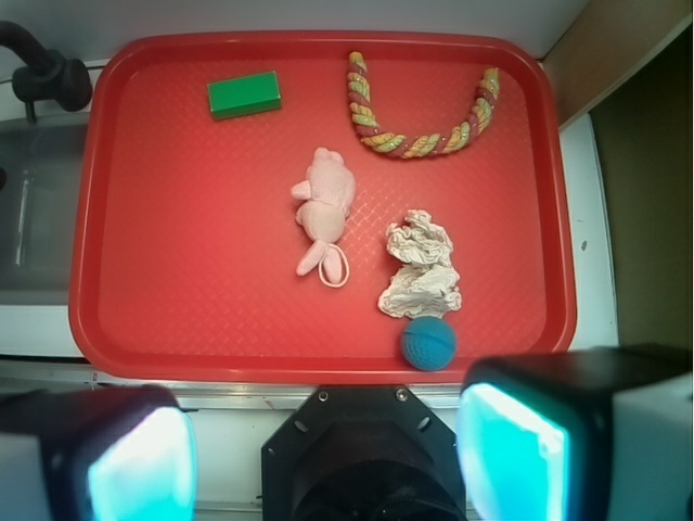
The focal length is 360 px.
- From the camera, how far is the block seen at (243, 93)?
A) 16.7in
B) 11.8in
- B) 11.8in
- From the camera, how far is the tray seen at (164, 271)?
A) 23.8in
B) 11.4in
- B) 11.4in
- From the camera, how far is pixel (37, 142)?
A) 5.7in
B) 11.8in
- B) 11.8in
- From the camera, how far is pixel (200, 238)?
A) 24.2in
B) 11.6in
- B) 11.6in
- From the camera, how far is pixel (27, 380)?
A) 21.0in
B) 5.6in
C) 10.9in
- C) 10.9in
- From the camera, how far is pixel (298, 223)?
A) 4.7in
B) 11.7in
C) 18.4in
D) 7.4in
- B) 11.7in
